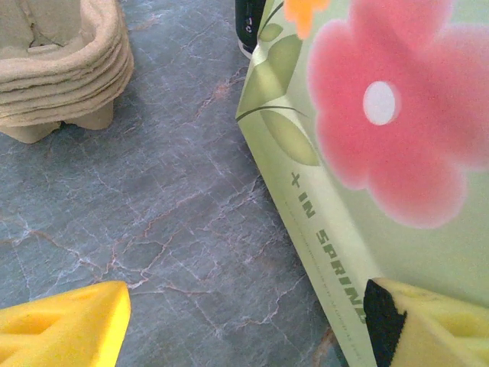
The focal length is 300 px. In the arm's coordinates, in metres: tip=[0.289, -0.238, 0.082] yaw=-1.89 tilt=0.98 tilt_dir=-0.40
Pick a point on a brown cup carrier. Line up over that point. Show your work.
Brown cup carrier: at (66, 61)
Where the gripper would land: (230, 319)
Error right in the image ≈ -0.080 m
Error up in the image ≈ 0.099 m
Image right, in the arm's axes = (cos(yaw), sin(yaw)) = (cos(-1.89), sin(-1.89)) = (-0.314, -0.949)
Image up, in the arm's axes = (-sin(yaw), cos(yaw)) = (0.949, -0.314)
Move = error right × image right + error up × image up = -0.080 × (-0.314, -0.949) + 0.099 × (0.949, -0.314) = (0.119, 0.045) m
New position = tip + move = (0.289, -0.238) + (0.119, 0.045) = (0.408, -0.193) m
Distance to move = √(0.119² + 0.045²) = 0.127 m
Lined up before the move (within 0.02 m)? 0.127 ≥ 0.02, so no
